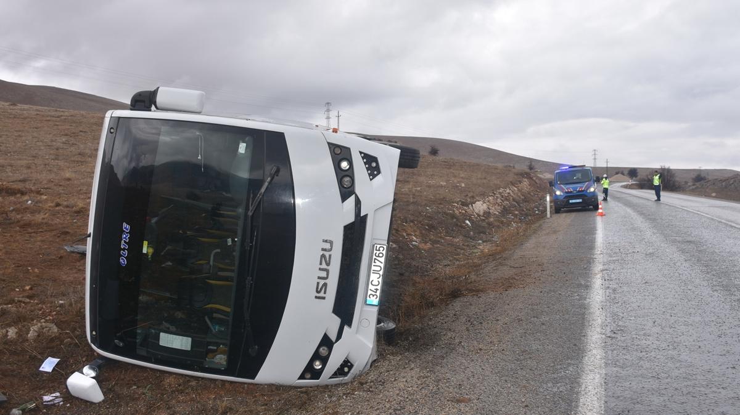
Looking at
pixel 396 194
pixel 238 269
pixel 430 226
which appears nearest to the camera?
pixel 238 269

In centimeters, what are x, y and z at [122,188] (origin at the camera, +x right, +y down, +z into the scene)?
(-179, -14, 383)

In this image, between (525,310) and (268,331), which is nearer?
(268,331)

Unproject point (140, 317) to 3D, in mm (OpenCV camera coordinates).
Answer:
(-1685, 810, 3883)

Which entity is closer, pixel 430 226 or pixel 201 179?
pixel 201 179

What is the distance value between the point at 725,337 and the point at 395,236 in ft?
22.2

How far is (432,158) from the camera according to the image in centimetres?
3919

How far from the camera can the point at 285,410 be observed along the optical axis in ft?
12.2

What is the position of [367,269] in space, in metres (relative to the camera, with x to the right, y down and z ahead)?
(-0.02, 0.47, 4.04)

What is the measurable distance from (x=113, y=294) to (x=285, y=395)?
1456mm

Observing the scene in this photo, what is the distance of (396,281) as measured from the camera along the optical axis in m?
8.05

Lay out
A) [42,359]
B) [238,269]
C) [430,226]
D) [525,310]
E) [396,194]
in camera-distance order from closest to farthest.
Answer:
[238,269] < [42,359] < [525,310] < [430,226] < [396,194]

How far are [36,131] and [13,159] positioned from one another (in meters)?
8.83

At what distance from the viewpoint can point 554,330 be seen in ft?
17.1

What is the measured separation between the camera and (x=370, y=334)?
4098 mm

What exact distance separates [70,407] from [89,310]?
0.72m

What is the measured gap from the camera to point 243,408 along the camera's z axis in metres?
3.76

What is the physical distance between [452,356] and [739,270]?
18.1 ft

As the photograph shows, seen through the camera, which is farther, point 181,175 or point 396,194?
point 396,194

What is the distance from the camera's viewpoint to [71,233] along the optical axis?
27.4 ft

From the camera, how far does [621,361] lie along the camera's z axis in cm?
437

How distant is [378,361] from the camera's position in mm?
4516

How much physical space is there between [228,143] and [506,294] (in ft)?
14.3
